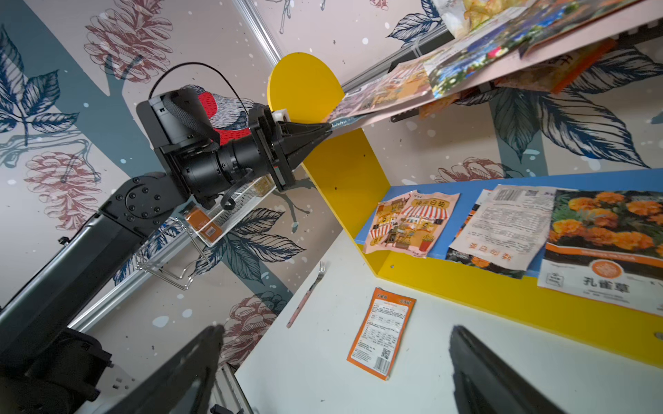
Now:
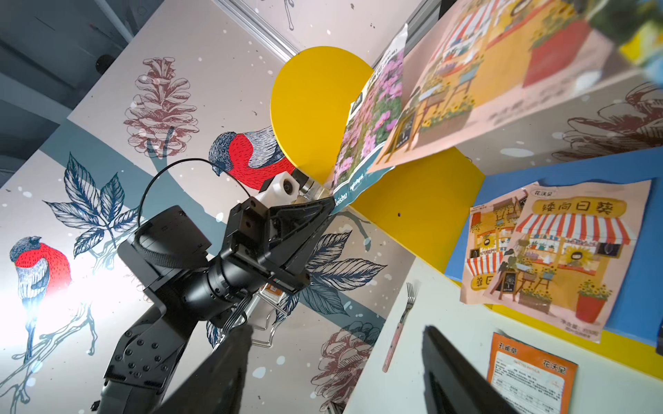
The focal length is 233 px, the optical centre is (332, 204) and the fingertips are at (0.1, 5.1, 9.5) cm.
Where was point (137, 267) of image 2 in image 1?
[149, 128]
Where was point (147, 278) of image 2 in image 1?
[157, 142]
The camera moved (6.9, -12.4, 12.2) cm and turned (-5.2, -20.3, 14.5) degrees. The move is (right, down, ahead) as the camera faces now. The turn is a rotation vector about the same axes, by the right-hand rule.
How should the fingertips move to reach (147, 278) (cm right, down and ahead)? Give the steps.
Match in image 1: (157, 142)
Lens distortion: small, but non-square pixels can throw off triangulation
Depth ≈ 24.8 cm
Right of the camera ≈ -19.8 cm
Down from the camera ≈ 7.4 cm
From the fingertips = (right, down, depth) - fingertips = (-19.8, 7.4, 24.8) - (0.1, 5.1, 9.5) = (-19.9, 2.3, 15.3) cm
Would the fingertips close on that exact spot? no
